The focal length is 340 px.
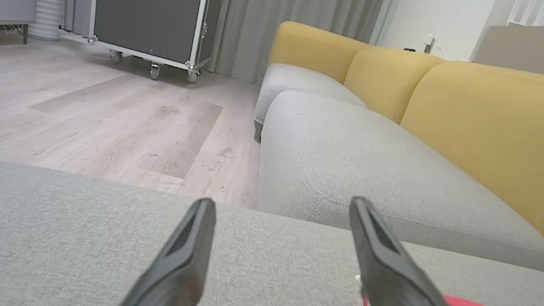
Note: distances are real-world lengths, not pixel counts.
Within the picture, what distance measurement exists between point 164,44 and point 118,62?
1.651ft

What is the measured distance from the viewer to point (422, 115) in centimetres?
145.3

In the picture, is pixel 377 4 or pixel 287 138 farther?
pixel 377 4

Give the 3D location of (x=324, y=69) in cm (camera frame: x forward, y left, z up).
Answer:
(275.5, -41.2, 64.8)

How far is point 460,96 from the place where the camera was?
1.239 metres

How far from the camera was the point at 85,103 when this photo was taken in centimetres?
167.4

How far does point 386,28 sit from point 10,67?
282.5 cm

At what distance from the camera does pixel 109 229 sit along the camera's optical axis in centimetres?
28.7

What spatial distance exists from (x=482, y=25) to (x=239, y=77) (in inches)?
91.60

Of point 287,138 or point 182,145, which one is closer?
point 287,138

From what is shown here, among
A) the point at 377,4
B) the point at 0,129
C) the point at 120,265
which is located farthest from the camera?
the point at 377,4

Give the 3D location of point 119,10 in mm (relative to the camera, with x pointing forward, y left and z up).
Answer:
(2356, 1007, 943)

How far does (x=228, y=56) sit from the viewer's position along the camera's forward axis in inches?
138.72

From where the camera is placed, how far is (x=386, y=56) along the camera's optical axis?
2.042m

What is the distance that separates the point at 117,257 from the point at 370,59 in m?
2.270

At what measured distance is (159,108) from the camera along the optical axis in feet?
6.267

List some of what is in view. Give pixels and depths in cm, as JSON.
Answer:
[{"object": "mustard-yellow sofa backrest", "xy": [532, 137], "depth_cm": 86.2}]

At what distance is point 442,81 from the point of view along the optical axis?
1.396m
